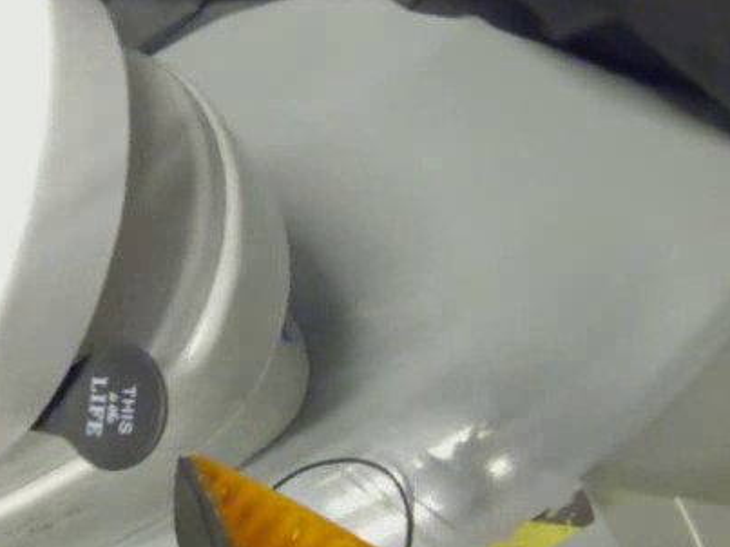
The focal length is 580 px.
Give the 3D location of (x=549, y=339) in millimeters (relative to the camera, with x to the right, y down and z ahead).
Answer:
(201, 76, 582)

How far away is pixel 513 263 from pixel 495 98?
0.236 metres

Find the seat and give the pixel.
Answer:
(200,256)

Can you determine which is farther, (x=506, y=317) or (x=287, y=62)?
(x=287, y=62)

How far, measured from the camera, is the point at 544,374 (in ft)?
1.873

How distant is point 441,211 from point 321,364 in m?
0.231

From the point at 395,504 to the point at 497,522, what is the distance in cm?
11.1

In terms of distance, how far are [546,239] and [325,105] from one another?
351mm

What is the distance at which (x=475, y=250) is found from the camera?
2.072 feet

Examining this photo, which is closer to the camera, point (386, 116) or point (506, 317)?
point (506, 317)

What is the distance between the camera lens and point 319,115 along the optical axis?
74.4 cm

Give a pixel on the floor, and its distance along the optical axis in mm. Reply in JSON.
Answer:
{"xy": [500, 212], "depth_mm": 640}

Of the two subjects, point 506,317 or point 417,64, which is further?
point 417,64

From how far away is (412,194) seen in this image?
673mm

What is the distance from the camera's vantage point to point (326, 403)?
1.965 feet

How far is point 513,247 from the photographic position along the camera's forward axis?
24.54 inches

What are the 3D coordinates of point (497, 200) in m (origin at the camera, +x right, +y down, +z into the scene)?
(0.156, -0.087, 0.647)

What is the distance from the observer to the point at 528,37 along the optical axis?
27.26 inches

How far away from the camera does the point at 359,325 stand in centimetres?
62.7
